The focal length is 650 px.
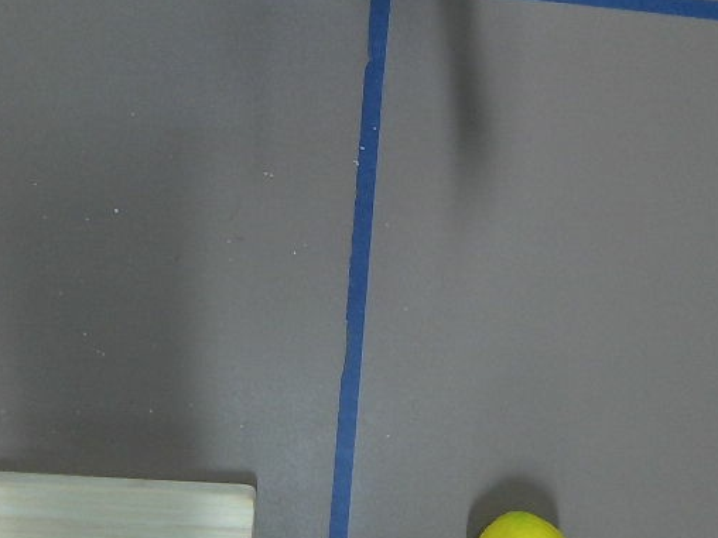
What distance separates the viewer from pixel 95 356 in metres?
0.333

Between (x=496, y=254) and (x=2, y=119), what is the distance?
0.844 ft

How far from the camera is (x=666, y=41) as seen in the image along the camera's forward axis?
0.342 meters

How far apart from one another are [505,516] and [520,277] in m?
0.129

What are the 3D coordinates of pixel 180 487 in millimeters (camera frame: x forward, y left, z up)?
(332, 91, -111)

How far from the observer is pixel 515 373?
1.155ft

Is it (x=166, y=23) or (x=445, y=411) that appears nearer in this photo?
(x=166, y=23)

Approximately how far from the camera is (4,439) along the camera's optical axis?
332 millimetres

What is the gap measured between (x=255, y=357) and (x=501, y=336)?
5.14 inches

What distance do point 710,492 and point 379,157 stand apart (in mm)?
263

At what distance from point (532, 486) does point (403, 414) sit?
83 millimetres

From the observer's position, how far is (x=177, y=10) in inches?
12.59

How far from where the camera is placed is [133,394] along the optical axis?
336 millimetres

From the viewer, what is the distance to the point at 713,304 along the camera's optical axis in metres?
0.358

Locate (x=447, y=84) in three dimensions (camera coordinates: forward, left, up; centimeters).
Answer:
(33.4, -4.5, 9.5)

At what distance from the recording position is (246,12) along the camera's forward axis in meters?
0.323

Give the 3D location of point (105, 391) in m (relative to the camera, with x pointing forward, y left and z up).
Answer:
(0.335, 0.130, -0.063)

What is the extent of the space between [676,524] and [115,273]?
1.099ft

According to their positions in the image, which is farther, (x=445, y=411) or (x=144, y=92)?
(x=445, y=411)

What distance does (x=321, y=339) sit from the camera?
34.2 cm

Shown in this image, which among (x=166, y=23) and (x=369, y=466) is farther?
(x=369, y=466)
